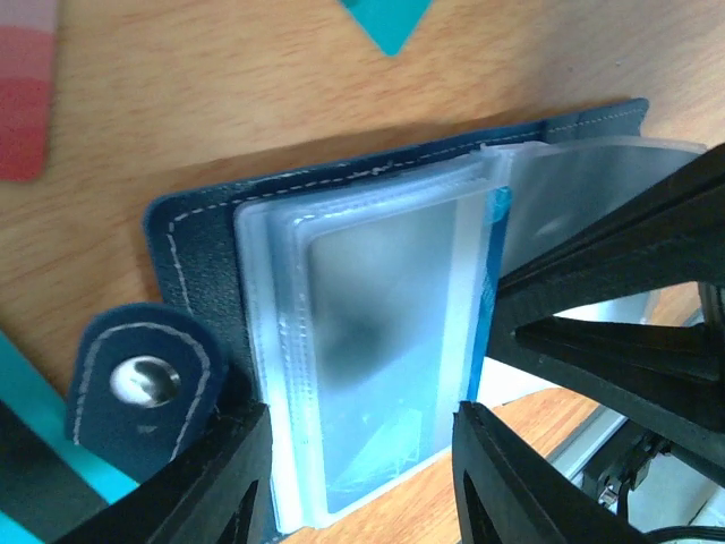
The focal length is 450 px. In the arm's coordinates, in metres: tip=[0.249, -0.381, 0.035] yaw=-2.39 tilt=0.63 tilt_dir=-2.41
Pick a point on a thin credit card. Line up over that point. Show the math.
Thin credit card: pixel (28, 22)
Spot straight below the gripper: (338, 400)
Error right in the image ≈ -0.038 m
Error up in the image ≈ 0.077 m
Image right, in the arm's axes = (cos(yaw), sin(yaw)) = (cos(-2.39), sin(-2.39)) = (-0.731, -0.683)
Image up, in the arm's axes = (-sin(yaw), cos(yaw)) = (0.683, -0.731)
Move = error right × image right + error up × image up = -0.038 × (-0.731, -0.683) + 0.077 × (0.683, -0.731) = (0.080, -0.030) m
Target = tip + move = (0.249, -0.381) + (0.080, -0.030) = (0.329, -0.411) m
Distance to move = √(0.080² + (-0.030)²) = 0.085 m
Already lined up (within 0.02 m)? 0.085 ≥ 0.02, so no
